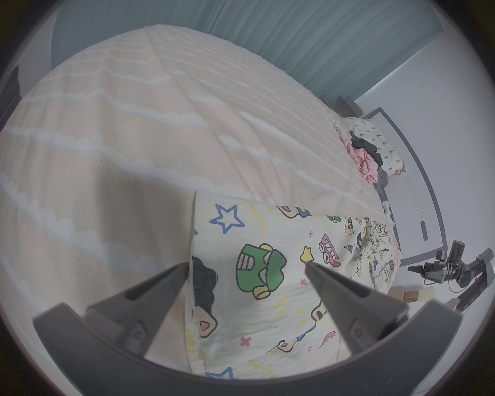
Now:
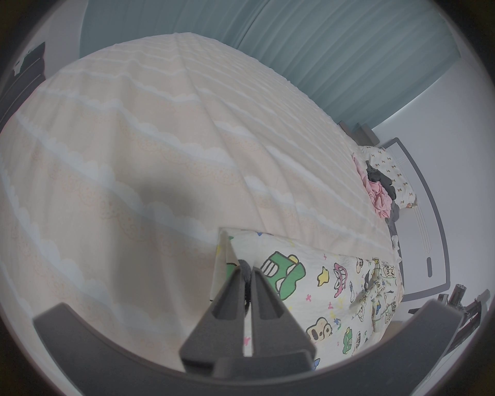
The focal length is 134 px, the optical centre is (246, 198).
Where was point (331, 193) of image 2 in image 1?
[310, 153]
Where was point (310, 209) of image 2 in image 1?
[288, 164]
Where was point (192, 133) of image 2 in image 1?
[168, 105]
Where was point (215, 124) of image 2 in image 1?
[189, 97]
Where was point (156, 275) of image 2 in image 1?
[141, 218]
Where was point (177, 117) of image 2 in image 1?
[153, 95]
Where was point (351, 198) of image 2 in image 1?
[334, 161]
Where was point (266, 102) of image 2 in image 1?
[239, 77]
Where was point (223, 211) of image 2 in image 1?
[199, 162]
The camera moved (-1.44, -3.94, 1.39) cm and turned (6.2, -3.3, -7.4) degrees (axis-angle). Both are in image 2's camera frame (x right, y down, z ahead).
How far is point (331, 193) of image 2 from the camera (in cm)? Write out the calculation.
In image 1: (310, 153)
Lens distortion: too large to triangulate
Depth by eye ≈ 26.2 cm
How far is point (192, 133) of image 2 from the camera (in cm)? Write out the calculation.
In image 1: (168, 105)
Lens distortion: too large to triangulate
Depth by eye ≈ 13.8 cm
